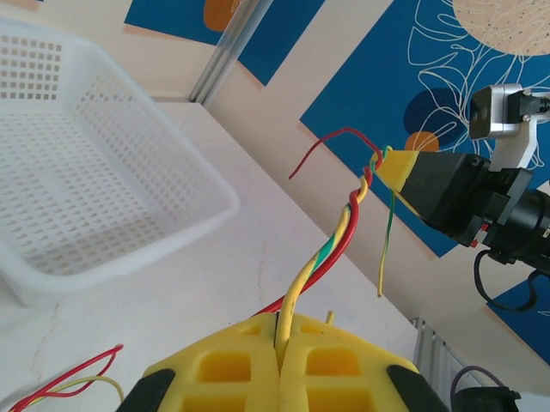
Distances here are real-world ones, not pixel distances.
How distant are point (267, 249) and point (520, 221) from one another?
38.3 cm

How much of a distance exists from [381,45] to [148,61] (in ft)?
1.464

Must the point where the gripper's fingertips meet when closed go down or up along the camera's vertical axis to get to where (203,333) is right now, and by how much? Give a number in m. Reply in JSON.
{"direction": "down", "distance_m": 0.114}

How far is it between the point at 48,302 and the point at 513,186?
0.402 meters

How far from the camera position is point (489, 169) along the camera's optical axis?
0.271m

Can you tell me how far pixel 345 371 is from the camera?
0.071m

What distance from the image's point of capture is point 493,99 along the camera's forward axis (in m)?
0.259

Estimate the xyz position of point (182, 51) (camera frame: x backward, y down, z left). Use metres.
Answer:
(-0.687, -0.316, 0.190)

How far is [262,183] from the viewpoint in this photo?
0.720 m

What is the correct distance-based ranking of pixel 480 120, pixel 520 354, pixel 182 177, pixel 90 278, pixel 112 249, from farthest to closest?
1. pixel 520 354
2. pixel 182 177
3. pixel 112 249
4. pixel 480 120
5. pixel 90 278

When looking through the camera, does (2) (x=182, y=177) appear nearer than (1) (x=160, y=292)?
No

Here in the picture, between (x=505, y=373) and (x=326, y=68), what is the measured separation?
72.8cm

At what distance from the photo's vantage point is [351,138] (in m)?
0.708

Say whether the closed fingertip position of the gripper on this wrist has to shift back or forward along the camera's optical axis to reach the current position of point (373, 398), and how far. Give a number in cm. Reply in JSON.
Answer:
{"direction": "back", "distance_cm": 3.7}

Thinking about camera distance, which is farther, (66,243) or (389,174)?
(66,243)

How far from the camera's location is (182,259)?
0.450m

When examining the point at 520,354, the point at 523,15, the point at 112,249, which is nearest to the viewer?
the point at 112,249

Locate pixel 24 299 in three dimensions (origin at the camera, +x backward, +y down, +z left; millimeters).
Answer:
(-293, 82, 220)

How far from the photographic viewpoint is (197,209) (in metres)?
0.447

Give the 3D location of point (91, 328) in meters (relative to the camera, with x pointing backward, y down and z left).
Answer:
(-0.324, 0.119, 0.178)

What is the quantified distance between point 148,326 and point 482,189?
0.342m

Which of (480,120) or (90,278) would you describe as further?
(480,120)

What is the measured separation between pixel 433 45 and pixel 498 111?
420 millimetres

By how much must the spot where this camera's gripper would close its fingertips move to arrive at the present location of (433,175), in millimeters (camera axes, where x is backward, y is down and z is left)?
(-168, -58, -121)

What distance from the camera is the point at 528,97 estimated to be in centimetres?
24.7

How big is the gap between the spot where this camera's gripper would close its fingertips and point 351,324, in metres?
0.522

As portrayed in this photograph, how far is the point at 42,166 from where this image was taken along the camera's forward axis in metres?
0.404
